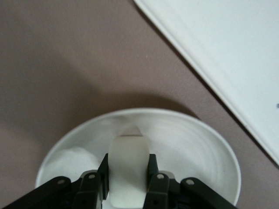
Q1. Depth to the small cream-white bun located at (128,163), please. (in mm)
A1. 133 millimeters.

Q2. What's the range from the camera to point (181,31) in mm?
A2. 131 millimeters.

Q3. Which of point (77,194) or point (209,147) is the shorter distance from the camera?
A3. Point (77,194).

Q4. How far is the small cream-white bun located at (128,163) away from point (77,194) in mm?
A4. 48 millimeters.

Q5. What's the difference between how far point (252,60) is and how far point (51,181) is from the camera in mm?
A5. 32 millimeters.

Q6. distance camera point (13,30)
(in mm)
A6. 126 millimeters.

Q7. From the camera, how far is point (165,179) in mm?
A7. 114 millimeters.

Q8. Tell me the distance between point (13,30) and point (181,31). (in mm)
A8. 127 millimeters.

